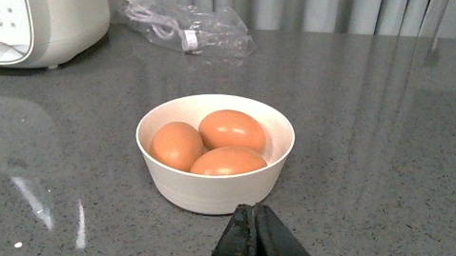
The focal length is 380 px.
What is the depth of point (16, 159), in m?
0.331
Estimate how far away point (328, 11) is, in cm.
67.3
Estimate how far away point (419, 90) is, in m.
0.472
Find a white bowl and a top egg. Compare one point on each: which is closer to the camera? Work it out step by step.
White bowl: pixel (205, 194), depth ≈ 25.1 cm
Top egg: pixel (224, 128), depth ≈ 30.9 cm
Comparison: 25.1 < 30.9
Closer: white bowl
